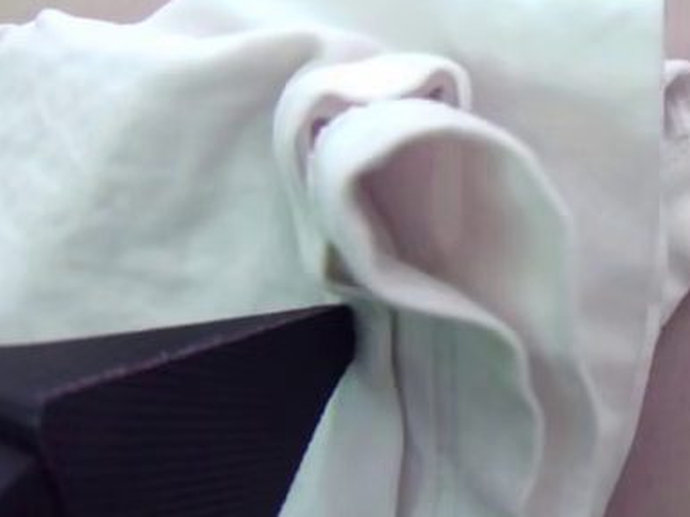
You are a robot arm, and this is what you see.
closer one? the point at (358, 307) / the point at (566, 144) Comparing the point at (358, 307) and the point at (566, 144), the smaller distance from the camera belongs to the point at (566, 144).
For the point at (194, 270) and the point at (460, 289), whose distance to the camera is larger? Comparing the point at (460, 289) and the point at (194, 270), the more distant object is the point at (194, 270).
Order the point at (245, 358) and the point at (61, 324) by distance to the camera: which is closest? The point at (245, 358) and the point at (61, 324) differ in depth, and the closer of them is the point at (245, 358).
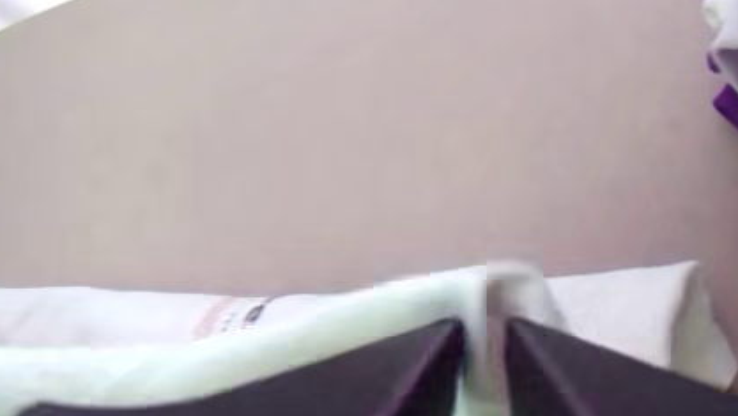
closer one? the point at (291, 131) / the point at (533, 192) Comparing the point at (291, 131) and the point at (533, 192), the smaller distance from the camera belongs to the point at (533, 192).
For the point at (407, 15) and the point at (68, 200), whose distance to the camera is larger? Comparing the point at (68, 200) and the point at (407, 15), the more distant object is the point at (68, 200).
Order the point at (18, 84) and the point at (183, 301) by distance to the camera: which is closest? The point at (18, 84) and the point at (183, 301) differ in depth, and the closer of them is the point at (183, 301).
